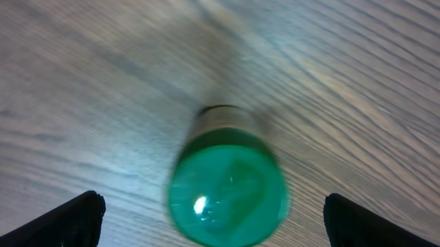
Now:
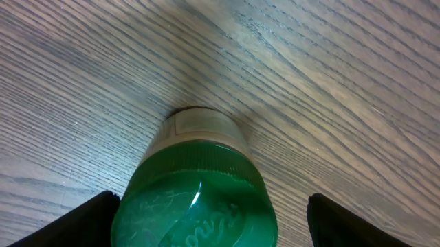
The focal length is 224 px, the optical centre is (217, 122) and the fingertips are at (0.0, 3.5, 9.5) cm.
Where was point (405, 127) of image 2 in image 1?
[412, 126]
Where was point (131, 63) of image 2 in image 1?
[171, 70]
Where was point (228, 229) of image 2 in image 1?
[252, 194]
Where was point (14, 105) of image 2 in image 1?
[82, 103]
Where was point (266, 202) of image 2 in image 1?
[278, 173]
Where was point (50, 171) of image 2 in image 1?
[102, 159]
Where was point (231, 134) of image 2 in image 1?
[253, 127]
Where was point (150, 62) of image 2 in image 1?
[186, 70]
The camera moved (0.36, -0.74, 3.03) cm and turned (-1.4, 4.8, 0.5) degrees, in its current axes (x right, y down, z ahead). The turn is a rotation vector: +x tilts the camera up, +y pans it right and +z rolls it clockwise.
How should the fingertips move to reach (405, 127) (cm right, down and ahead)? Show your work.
In image 1: (412, 126)
Lens distortion: small
Without the rotation = (412, 126) rotated by (1.4, -4.8, -0.5) degrees = (381, 119)
Parallax in x = 381 - 405 = -24 px
Pixels from centre = 381 - 217 = 164 px
Depth = (focal length * move right - pixels from centre * move ahead) / parallax = (224 * 0.36 - 164 * 3.03) / (-24) = (80.64 - 496.92) / (-24) = -416.28 / (-24) = 17.3 cm
Right of the camera ~ 14.7 cm
Down from the camera ~ 0.4 cm
Offset = (right, down, depth) - fingertips = (14.7, 0.4, 17.3) - (0.0, 3.5, 9.5) = (14.7, -3.1, 7.8) cm
Between the fingers? no
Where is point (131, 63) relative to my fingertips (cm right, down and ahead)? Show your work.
In image 1: (171, 70)
Lens distortion: small
Without the rotation = (171, 70) rotated by (1.4, -4.8, -0.5) degrees = (150, 64)
Parallax in x = 150 - 131 = 19 px
Pixels from centre = 150 - 217 = -67 px
Depth = (focal length * move right - pixels from centre * move ahead) / parallax = (224 * 0.36 - (-67) * 3.03) / 19 = (80.64 - (-203.01)) / 19 = 283.65 / 19 = 14.9 cm
Right of the camera = (x - centre x) * depth / focal length = (131 - 217) * 14.9 / 224 = -5.7 cm
Down from the camera = (y - centre y) * depth / focal length = (63 - 122) * 14.9 / 224 = -3.9 cm
Offset = (right, down, depth) - fingertips = (-5.7, -3.9, 14.9) - (0.0, 3.5, 9.5) = (-5.7, -7.4, 5.4) cm
Between the fingers? no
